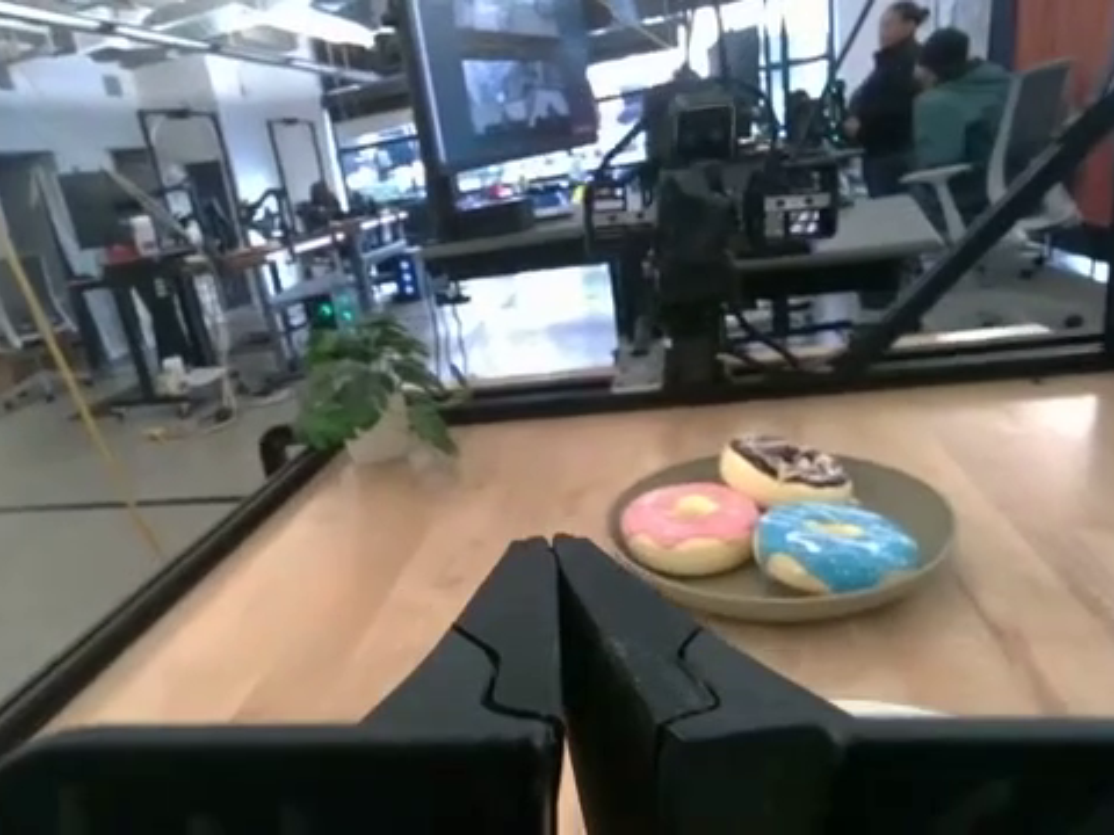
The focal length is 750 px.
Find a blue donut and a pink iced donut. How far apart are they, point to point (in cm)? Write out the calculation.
Blue donut: at (834, 548), depth ≈ 38.6 cm
Pink iced donut: at (690, 520), depth ≈ 44.9 cm
Difference in the image plane ≈ 5.7 cm
Depth difference = 44.9 − 38.6 = 6.3 cm
Straight-line distance = √(difference in the image plane² + depth difference²) = √(5.7² + 6.3²) = 8.5 cm
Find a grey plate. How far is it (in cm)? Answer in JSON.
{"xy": [736, 594], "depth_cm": 41.0}
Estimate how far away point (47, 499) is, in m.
2.90
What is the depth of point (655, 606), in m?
0.08
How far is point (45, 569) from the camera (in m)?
2.31
